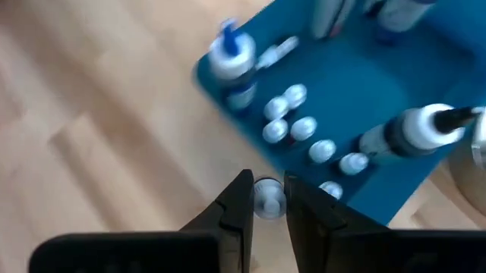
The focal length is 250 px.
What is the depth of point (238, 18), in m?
0.29
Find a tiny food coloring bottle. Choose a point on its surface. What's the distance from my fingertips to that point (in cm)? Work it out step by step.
Where the fingertips would meet: pixel (270, 179), depth ≈ 10.9 cm
Tiny food coloring bottle: pixel (267, 198), depth ≈ 10.5 cm
Forward = object depth − fingertip depth = 10.5 − 10.9 = -0.4 cm
Right of the fingertips ≈ -0.1 cm
Down from the fingertips ≈ 0.7 cm
Distance = √(forward² + right² + down²) = √((-0.4)² + (-0.1)² + 0.7²) = 0.8 cm
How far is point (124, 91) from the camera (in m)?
0.27
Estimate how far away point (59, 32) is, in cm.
28.7
